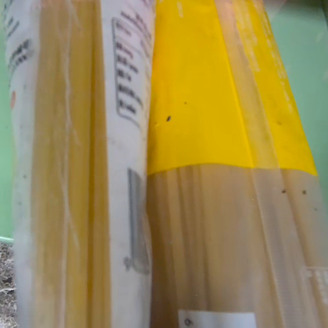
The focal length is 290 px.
Of the point at (173, 25) and the point at (315, 281), the one nearer the lens is the point at (315, 281).
Of the point at (320, 100) and the point at (163, 108), the one nearer the lens is the point at (163, 108).
Of the point at (170, 201) and the point at (234, 88), the one nearer the lens is the point at (170, 201).
A string stretched from the point at (234, 88) to the point at (163, 108) would measure 3.4 cm.
The z-distance from the camera to the point at (282, 269) is 11.2 cm.
Taking depth into account, the point at (170, 201) and the point at (320, 100) are 12.8 cm apart.
